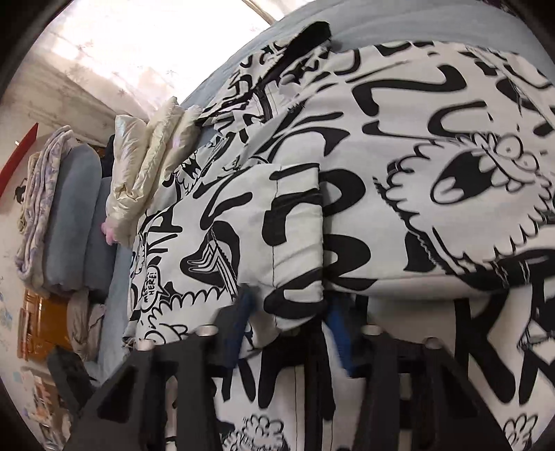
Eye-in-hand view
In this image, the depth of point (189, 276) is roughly 20.1 centimetres.
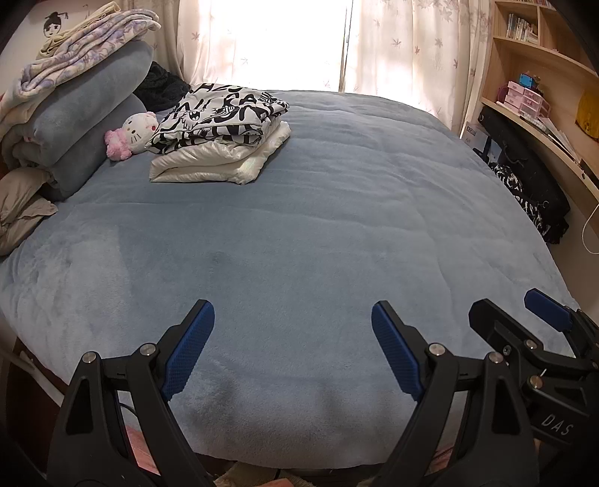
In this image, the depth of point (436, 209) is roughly 53.5 centimetres.
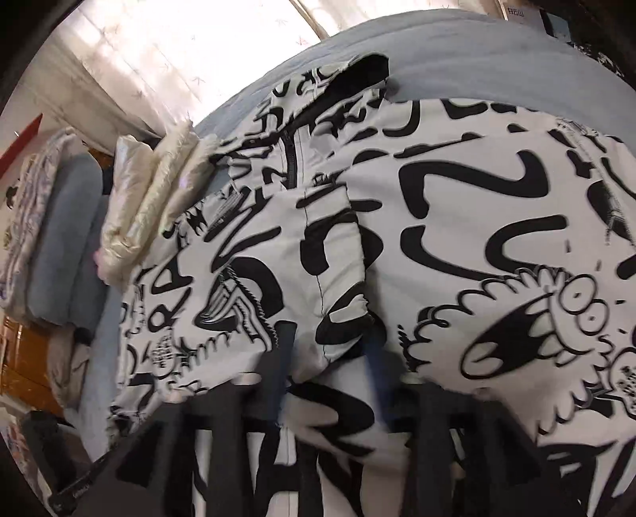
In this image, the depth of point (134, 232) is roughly 31.1 centimetres.
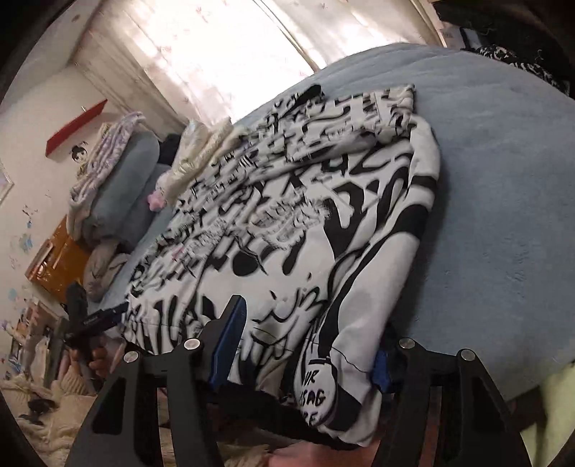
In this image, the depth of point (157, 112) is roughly 153.2 centimetres.
